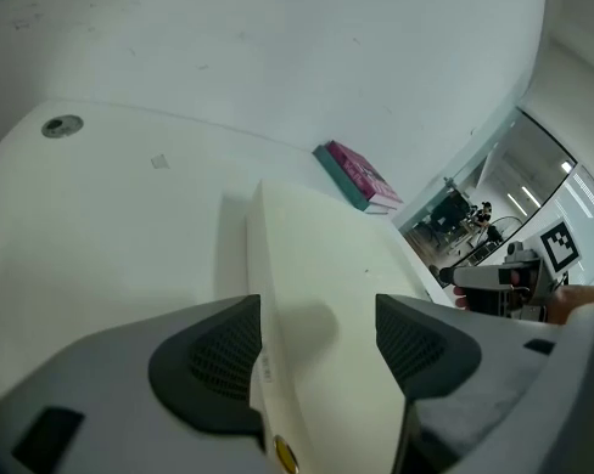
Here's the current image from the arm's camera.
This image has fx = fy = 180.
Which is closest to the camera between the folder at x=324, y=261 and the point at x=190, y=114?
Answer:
the folder at x=324, y=261
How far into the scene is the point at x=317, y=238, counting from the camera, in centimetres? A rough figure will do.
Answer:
about 18 cm
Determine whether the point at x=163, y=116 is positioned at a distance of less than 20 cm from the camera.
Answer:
nope
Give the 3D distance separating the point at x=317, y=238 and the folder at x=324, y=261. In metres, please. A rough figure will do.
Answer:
about 0.04 m
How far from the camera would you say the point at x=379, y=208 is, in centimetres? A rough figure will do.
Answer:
about 45 cm
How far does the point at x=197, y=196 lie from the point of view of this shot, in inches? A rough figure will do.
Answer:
about 9 in
